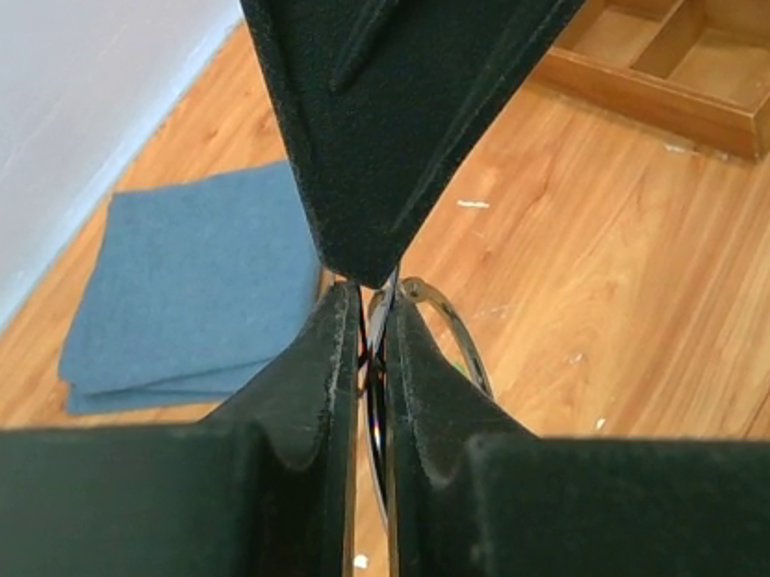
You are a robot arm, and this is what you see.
Give the straight-line distance between the wooden tray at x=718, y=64 and the tool tip. Use cm. No need to be exact. Return JSON.
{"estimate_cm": 44}

